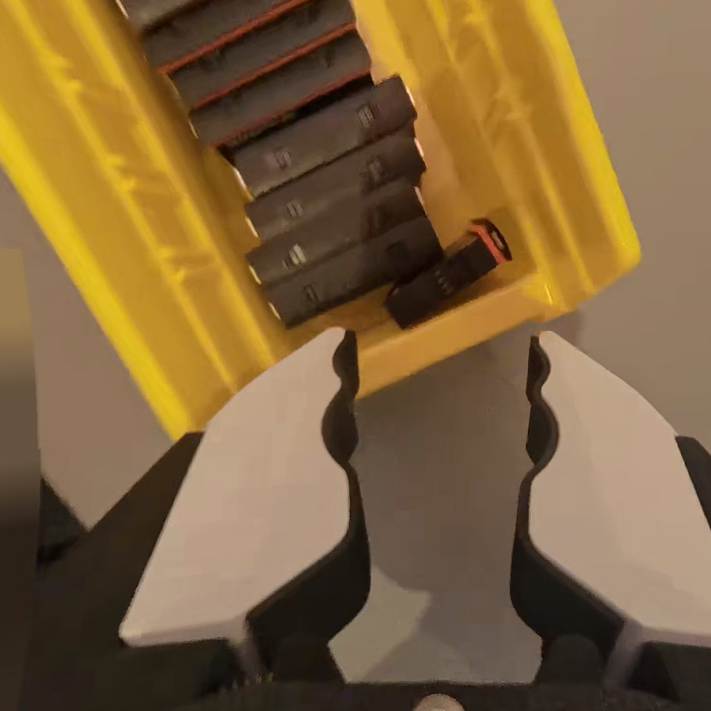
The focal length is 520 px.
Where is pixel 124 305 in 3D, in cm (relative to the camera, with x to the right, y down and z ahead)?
(-4.5, -1.0, 11.7)

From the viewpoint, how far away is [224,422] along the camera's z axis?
9.8 centimetres

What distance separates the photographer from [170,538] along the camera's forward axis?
0.252 feet

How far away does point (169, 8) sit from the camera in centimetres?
16.2

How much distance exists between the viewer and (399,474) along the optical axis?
0.220 meters

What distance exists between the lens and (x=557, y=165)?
11.1 cm

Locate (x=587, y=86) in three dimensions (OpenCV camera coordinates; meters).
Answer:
(0.089, -0.102, 0.186)

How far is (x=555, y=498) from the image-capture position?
2.90 inches

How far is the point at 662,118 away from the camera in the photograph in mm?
184

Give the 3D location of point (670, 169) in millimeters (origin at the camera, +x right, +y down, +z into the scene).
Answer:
(125, -73, 186)

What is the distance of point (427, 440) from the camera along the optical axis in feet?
0.710

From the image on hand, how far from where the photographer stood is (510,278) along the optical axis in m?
0.152

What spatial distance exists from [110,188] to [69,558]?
0.294ft
